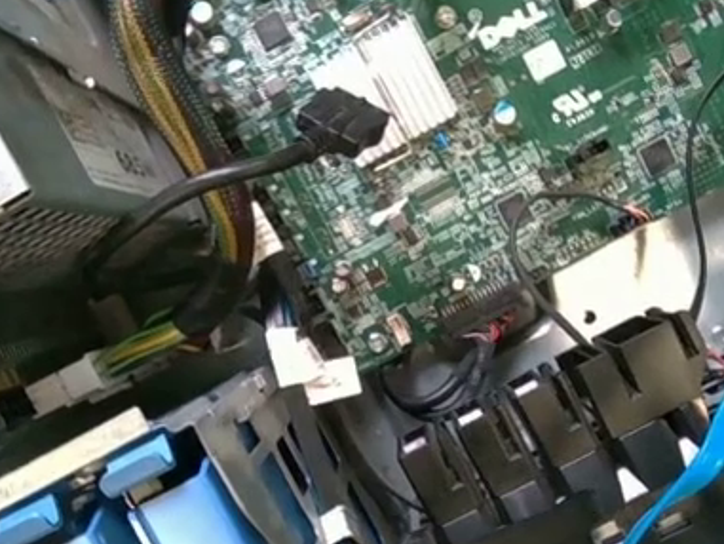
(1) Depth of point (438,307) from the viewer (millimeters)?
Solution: 304 mm.
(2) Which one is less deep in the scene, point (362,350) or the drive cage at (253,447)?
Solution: The drive cage at (253,447).
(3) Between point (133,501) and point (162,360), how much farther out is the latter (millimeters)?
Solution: 80 mm.
